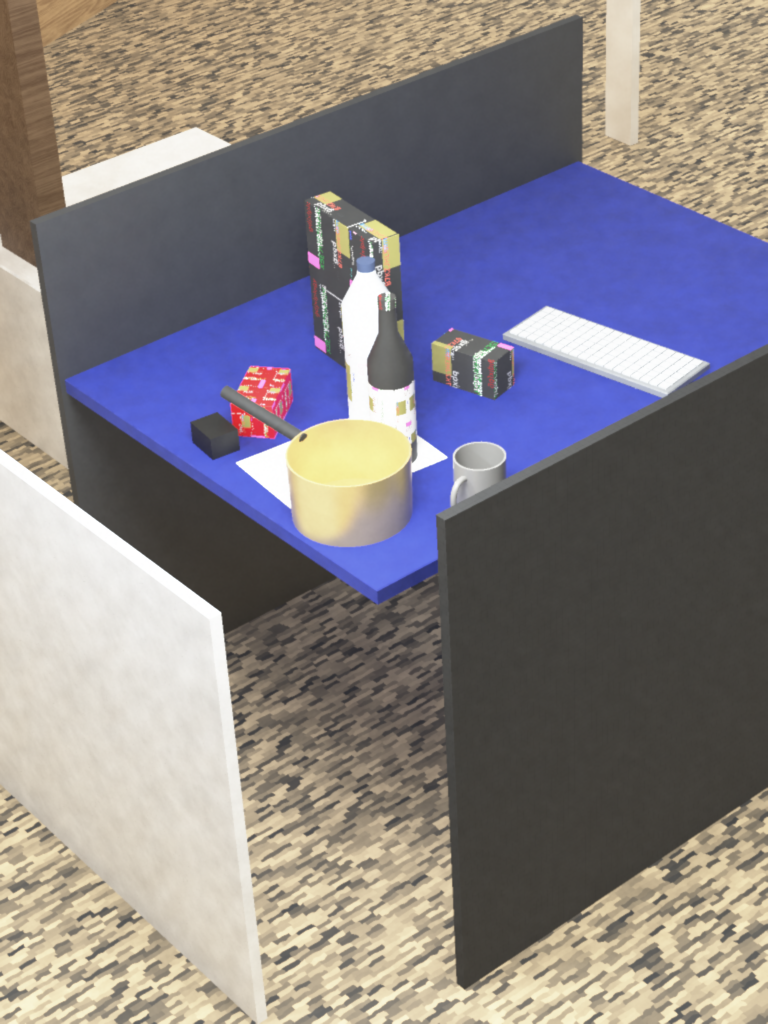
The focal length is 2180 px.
the bottle at 392,375 depth:
3.5 meters
farther from viewpoint pixel 184,97 vs the pot at 343,465:
pixel 184,97
pixel 313,497-pixel 418,109 closer to camera:
pixel 313,497
shallower of the box at 265,394 and pixel 411,591:
the box at 265,394
the keyboard at 606,352 depth (from camera):
3.8 meters
camera depth of pixel 427,588:
4.5 meters
